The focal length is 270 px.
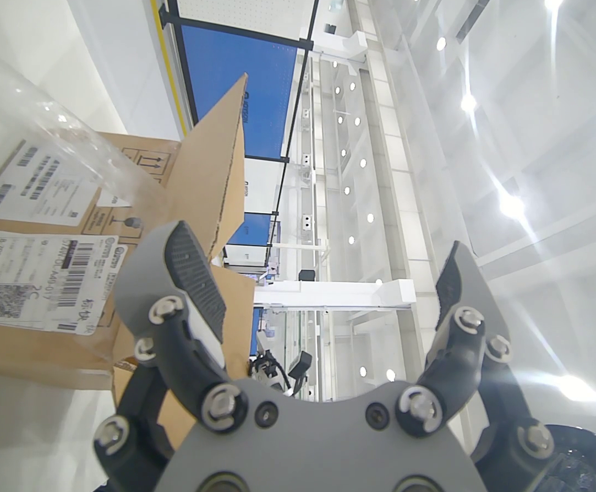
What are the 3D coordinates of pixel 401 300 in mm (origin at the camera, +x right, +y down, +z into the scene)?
(2154, 1141, 5378)

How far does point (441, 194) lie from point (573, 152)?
249.8 cm

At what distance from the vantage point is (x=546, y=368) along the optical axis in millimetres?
3315

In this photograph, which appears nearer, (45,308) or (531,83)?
(45,308)

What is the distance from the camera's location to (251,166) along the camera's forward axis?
343.4 cm

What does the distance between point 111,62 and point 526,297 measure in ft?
17.617

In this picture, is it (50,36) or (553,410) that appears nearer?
(50,36)

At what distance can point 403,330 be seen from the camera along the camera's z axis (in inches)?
231.96

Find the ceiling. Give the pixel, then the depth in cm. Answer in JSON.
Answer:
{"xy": [512, 104], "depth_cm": 375.2}

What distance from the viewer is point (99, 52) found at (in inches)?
51.55

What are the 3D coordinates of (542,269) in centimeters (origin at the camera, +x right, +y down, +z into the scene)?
(354.3, 35.8, 343.2)

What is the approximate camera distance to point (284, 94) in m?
2.470

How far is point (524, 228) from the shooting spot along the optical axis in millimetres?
3716

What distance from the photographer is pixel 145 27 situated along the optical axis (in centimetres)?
169.3

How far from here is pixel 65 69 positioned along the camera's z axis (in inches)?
12.41

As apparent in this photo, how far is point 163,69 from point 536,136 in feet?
15.935

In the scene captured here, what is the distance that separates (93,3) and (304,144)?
7.256 metres

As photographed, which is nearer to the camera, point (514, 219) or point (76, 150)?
point (76, 150)
